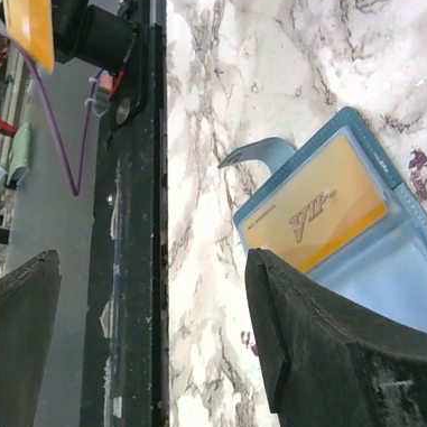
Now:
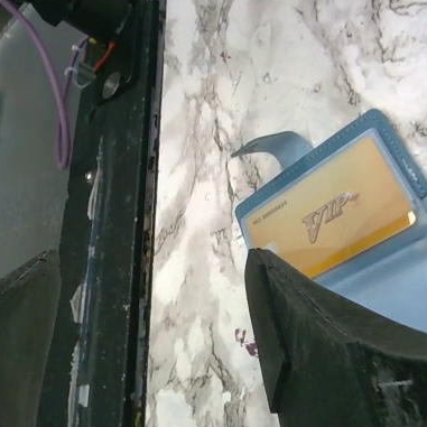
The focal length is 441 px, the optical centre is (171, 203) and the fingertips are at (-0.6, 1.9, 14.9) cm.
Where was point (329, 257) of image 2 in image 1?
[314, 255]
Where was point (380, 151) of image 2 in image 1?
[352, 147]
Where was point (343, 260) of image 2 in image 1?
[326, 256]
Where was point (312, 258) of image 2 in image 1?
[299, 257]
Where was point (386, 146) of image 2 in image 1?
[357, 141]
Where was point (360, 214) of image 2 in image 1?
[338, 210]
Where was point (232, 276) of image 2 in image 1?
[236, 281]
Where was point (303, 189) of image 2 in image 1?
[288, 192]
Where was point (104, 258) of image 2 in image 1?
[128, 275]
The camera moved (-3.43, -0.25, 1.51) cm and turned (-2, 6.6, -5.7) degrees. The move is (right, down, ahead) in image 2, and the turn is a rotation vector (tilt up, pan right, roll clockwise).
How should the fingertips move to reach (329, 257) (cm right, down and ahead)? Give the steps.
Same point in image 1: (314, 255)
Lens distortion: small
With the camera's turn undone = (314, 255) rotated by (2, -6.6, 5.7) degrees = (254, 249)
Shift in x = 254 - 329 = -75 px
Pixels from centre = 254 - 171 = 83 px
Depth = (focal length · move right - pixels from centre · move ahead) / shift = (441 · (-3.43) - 83 · 1.51) / (-75) = (-1512.63 - 125.33) / (-75) = -1637.96 / (-75) = 21.8 cm
Right of the camera = (x - centre x) · depth / focal length = (329 - 171) · 21.8 / 441 = 7.8 cm
Down from the camera = (y - centre y) · depth / focal length = (257 - 203) · 21.8 / 441 = 2.7 cm
From the fingertips = (right, down, depth) - fingertips = (7.8, 2.7, 21.8) - (-0.6, 1.9, 14.9) = (8.4, 0.8, 6.9) cm
If I closed now, would that point be between the fingertips? no
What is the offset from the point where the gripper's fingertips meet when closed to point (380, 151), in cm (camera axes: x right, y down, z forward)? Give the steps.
Same point in image 1: (352, 147)
Lens distortion: small
With the camera's turn undone = (352, 147) rotated by (2, -6.6, 5.7) degrees = (301, 149)
Shift in x = 301 - 380 = -79 px
Pixels from centre = 301 - 171 = 130 px
Depth = (focal length · move right - pixels from centre · move ahead) / shift = (441 · (-3.43) - 130 · 1.51) / (-79) = (-1512.63 - 196.3) / (-79) = -1708.93 / (-79) = 21.6 cm
Right of the camera = (x - centre x) · depth / focal length = (380 - 171) · 21.6 / 441 = 10.2 cm
Down from the camera = (y - centre y) · depth / focal length = (151 - 203) · 21.6 / 441 = -2.5 cm
From the fingertips = (right, down, depth) - fingertips = (10.2, -2.5, 21.6) - (-0.6, 1.9, 14.9) = (10.8, -4.4, 6.7) cm
If I closed now, would that point be between the fingertips? no
